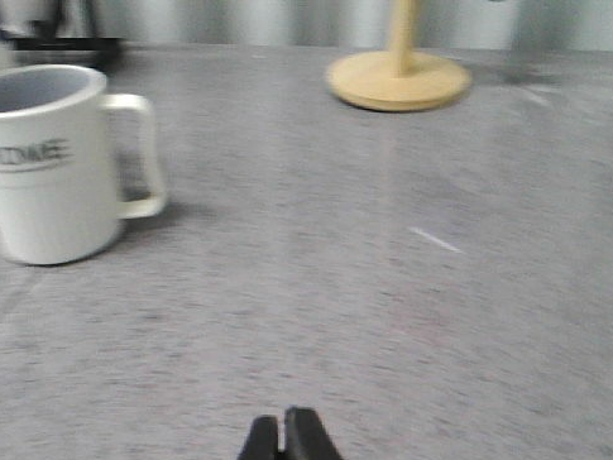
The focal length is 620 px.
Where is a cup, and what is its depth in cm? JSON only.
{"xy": [32, 125], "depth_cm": 32.0}
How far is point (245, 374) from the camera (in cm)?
29.7
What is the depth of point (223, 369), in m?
0.300
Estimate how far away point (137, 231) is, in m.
0.405
